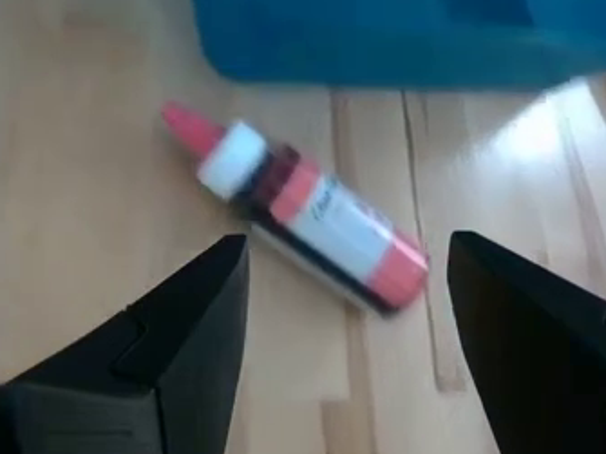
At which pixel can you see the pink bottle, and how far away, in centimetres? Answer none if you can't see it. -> <301, 214>, 21 cm
